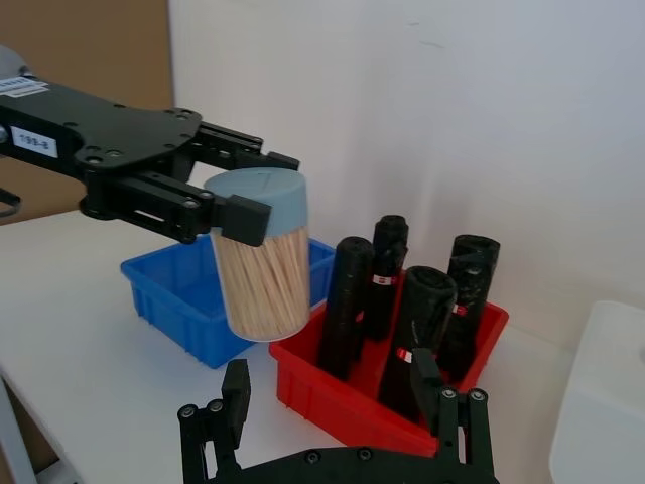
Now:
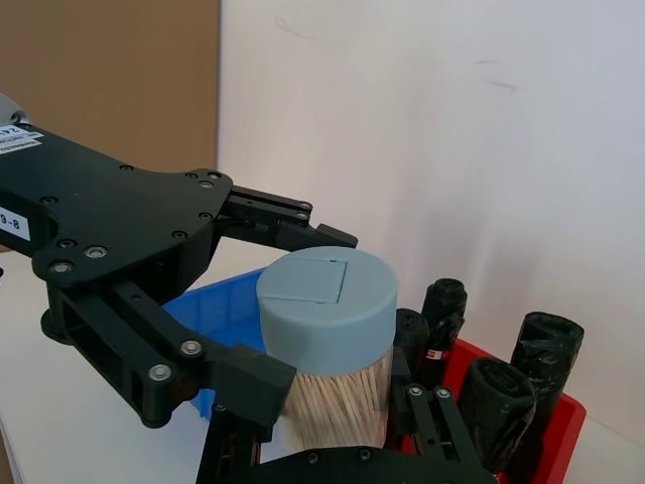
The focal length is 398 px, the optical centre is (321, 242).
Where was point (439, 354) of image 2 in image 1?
[389, 280]
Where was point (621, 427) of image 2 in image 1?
[541, 331]
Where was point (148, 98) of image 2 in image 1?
[102, 72]
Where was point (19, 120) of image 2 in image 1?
[23, 73]
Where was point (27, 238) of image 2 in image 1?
[55, 156]
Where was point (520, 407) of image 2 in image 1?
[444, 297]
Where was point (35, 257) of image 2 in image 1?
[75, 155]
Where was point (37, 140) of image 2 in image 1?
[45, 87]
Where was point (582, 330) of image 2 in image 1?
[498, 244]
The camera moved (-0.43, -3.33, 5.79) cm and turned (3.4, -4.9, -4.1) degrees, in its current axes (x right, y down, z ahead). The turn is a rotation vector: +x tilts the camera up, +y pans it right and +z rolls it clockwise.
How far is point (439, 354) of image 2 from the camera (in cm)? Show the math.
Same point in image 1: (389, 280)
Lens distortion: small
With the camera's turn undone = (389, 280) rotated by (-3.4, 4.9, 4.1) degrees = (421, 311)
Shift in y = 311 − 354 = -43 px
Pixels from centre = 311 − 242 = 69 px
Depth = (focal length × move down − pixels from centre × move ahead) / shift = (398 × (-3.33) − 69 × 5.79) / (-43) = (-1325.34 − 399.51) / (-43) = -1724.85 / (-43) = 40.1 cm
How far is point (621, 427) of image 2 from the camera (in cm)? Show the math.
Same point in image 1: (541, 331)
Lens distortion: small
With the camera's turn undone = (541, 331) rotated by (-3.4, 4.9, 4.1) degrees = (584, 380)
Shift in y = 380 − 427 = -47 px
Pixels from centre = 380 − 242 = 138 px
Depth = (focal length × move down − pixels from centre × move ahead) / shift = (398 × (-3.33) − 138 × 5.79) / (-47) = (-1325.34 − 799.02) / (-47) = -2124.36 / (-47) = 45.2 cm
